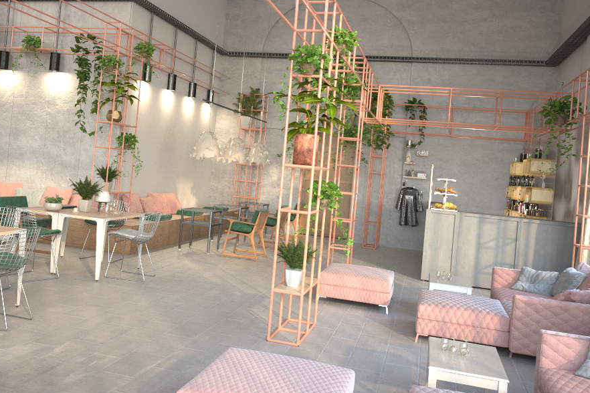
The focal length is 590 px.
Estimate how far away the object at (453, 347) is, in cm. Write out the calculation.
Edge pixels: (441, 346), (469, 350)
Physical span ≈ 21.2 cm
Apparent span = √((469 − 441)² + (350 − 346)²) = 28 px
Distance from the camera = focal length × physical span / apparent span = 590 × 21.2 / 28 = 446.7 cm
